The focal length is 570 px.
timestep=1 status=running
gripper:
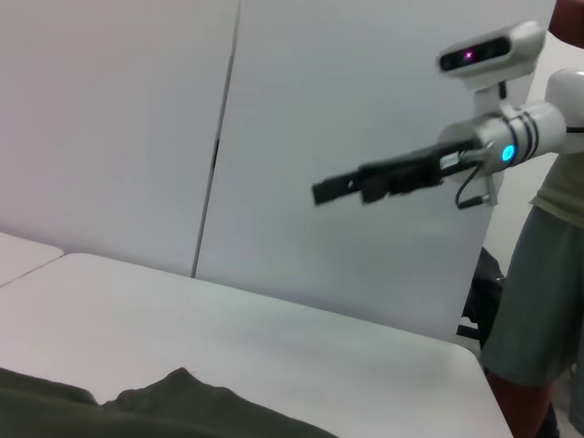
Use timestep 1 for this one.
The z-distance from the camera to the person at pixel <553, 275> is 33.7 inches.
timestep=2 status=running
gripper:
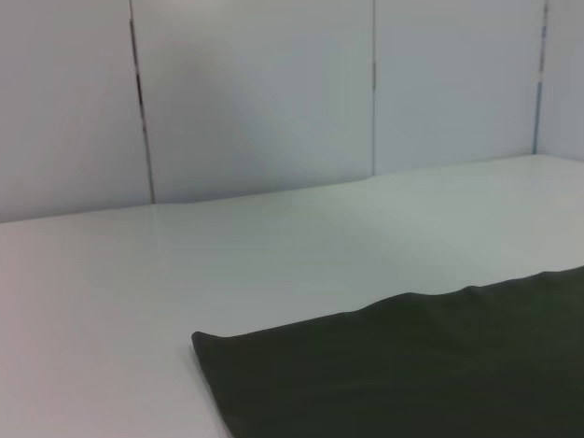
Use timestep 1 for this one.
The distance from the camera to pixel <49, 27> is 30.2 inches.
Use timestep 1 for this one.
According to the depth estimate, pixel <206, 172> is 31.3 inches from the camera.
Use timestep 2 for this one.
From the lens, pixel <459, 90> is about 40.2 inches away.
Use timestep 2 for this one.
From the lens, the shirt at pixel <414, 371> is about 16.2 inches away.
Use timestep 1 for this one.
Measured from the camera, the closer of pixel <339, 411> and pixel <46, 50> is pixel <339, 411>.
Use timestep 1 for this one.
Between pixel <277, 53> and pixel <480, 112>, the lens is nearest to pixel <480, 112>.
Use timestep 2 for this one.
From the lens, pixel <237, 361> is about 16.8 inches away.
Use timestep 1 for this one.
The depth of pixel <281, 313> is 30.0 inches.
